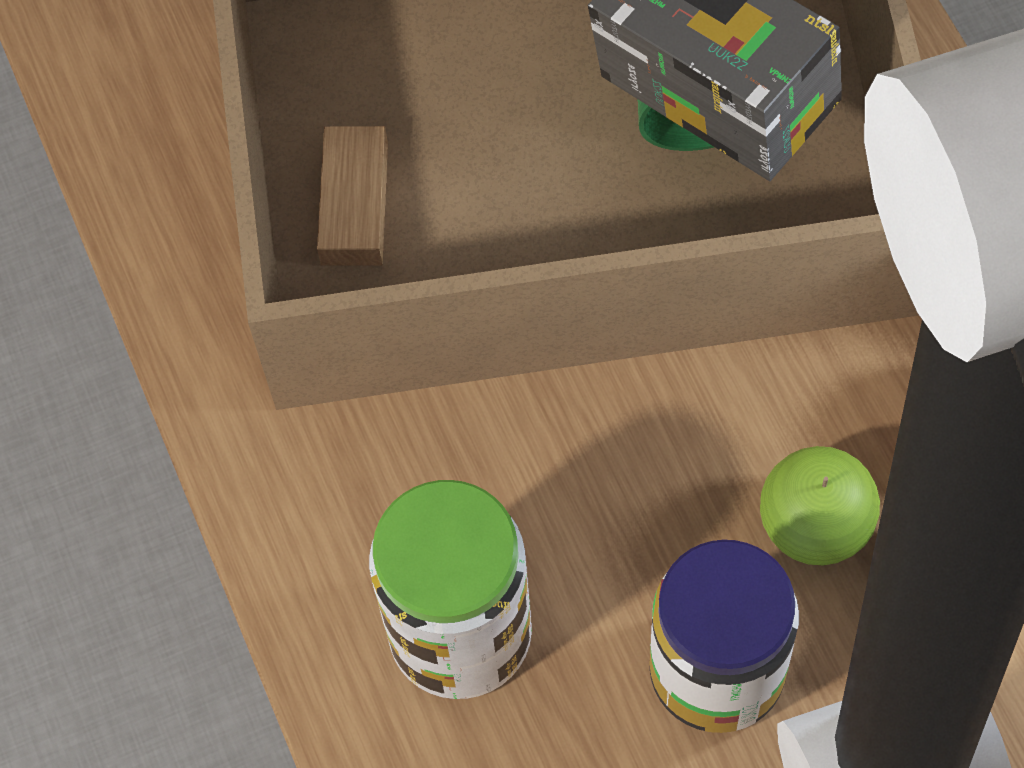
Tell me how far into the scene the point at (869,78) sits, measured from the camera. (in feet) 4.7 feet
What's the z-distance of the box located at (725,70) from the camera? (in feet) 4.2 feet
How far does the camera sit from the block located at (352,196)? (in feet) 4.6 feet
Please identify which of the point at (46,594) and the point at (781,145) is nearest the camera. The point at (781,145)
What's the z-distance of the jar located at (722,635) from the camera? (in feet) 3.9 feet
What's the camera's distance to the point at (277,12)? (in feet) 4.9 feet
